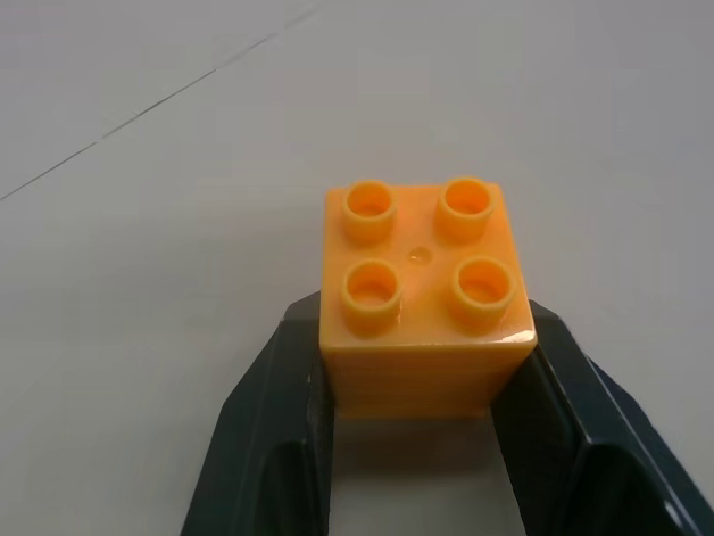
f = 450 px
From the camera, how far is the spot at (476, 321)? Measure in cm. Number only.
6.6

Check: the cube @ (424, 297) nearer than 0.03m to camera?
no

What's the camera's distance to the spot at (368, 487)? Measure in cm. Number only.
8.1

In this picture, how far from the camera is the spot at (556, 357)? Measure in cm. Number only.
6.7

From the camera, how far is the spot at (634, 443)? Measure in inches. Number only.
2.3

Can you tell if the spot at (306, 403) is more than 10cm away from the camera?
no

